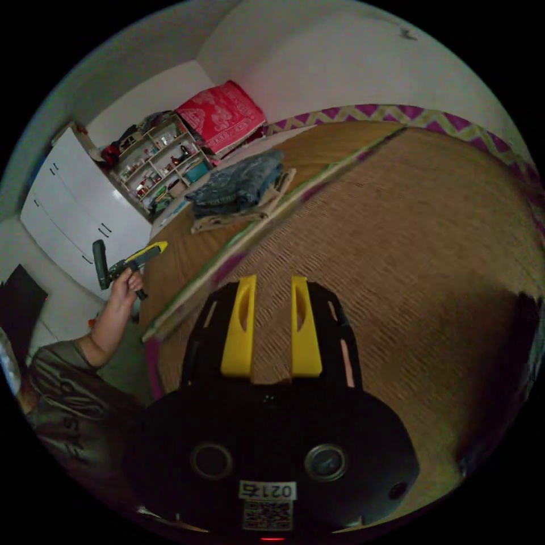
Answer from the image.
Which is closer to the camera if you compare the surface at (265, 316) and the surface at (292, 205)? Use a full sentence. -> Of the surface at (265, 316) and the surface at (292, 205), the camera is closer to the surface at (265, 316).
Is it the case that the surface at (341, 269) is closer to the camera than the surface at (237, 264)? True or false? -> True
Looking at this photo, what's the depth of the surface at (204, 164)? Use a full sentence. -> By my estimate, the surface at (204, 164) is 243.3 centimeters from the camera.
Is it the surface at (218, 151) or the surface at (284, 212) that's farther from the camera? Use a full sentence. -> Of the surface at (218, 151) and the surface at (284, 212), the one sitting further away is the surface at (218, 151).
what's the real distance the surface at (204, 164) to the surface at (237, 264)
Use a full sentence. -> The distance of the surface at (204, 164) from the surface at (237, 264) is about 313.4 centimeters.
